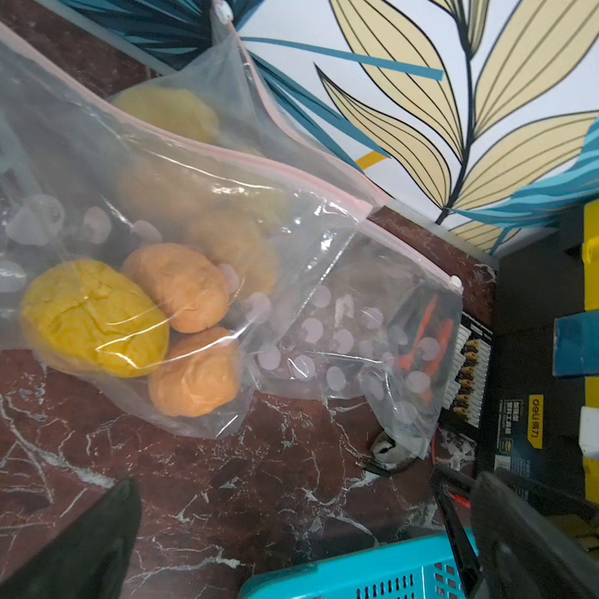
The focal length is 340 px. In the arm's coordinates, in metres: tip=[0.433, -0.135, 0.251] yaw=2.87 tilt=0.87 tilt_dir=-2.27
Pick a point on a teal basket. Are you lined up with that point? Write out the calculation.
Teal basket: at (345, 575)
Where the gripper would land, going straight down: (190, 436)
Error right in the picture ≈ 0.108 m
Error up in the picture ≈ -0.089 m
Picture right, in the arm's axes = (cos(yaw), sin(yaw)) = (cos(2.87), sin(2.87)) = (-0.963, 0.268)
Picture up, in the arm's axes = (-sin(yaw), cos(yaw)) = (-0.268, -0.963)
Move = error right * picture right + error up * picture up = 0.108 * (-0.963, 0.268) + (-0.089) * (-0.268, -0.963) = (-0.080, 0.115) m
New position = tip + move = (0.433, -0.135) + (-0.080, 0.115) = (0.353, -0.020) m
Length of the move = sqrt((-0.080)^2 + 0.115^2) = 0.140 m
Lined up (within 0.02 m)? 0.140 >= 0.02, so no
